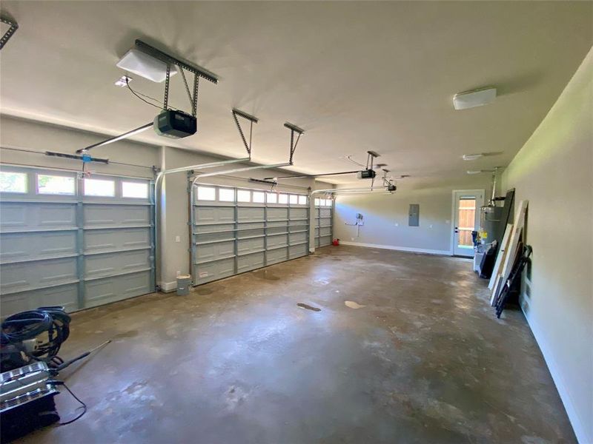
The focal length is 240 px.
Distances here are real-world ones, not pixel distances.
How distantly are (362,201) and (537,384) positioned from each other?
8861 millimetres

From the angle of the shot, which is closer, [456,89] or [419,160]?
[456,89]

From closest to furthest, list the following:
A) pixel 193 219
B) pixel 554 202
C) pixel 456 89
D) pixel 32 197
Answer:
pixel 456 89 → pixel 554 202 → pixel 32 197 → pixel 193 219

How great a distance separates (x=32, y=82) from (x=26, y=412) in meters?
2.61

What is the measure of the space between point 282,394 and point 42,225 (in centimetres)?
394

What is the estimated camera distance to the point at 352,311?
3.92 m

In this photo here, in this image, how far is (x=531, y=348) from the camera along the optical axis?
286cm

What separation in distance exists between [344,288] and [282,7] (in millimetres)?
4717

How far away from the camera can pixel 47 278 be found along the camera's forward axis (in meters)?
3.46

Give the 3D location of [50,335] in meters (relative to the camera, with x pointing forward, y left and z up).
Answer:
(2.46, 2.47, -1.14)

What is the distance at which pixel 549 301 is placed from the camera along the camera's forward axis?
2.61 meters

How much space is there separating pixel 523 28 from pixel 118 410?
3765 millimetres

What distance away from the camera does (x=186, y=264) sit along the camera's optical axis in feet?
16.2

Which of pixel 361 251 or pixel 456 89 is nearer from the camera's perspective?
pixel 456 89

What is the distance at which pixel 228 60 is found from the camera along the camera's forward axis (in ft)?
5.74

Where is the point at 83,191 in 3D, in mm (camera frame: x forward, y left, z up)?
(3738, 3253, 470)

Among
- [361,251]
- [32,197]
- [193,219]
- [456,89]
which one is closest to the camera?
[456,89]

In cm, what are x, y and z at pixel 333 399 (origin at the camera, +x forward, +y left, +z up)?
(208, -32, -151)

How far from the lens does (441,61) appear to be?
1.71 m

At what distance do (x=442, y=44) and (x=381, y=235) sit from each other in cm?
945

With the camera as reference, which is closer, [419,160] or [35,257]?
[35,257]

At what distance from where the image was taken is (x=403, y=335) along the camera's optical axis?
3164 millimetres

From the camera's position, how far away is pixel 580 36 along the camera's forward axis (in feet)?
4.76
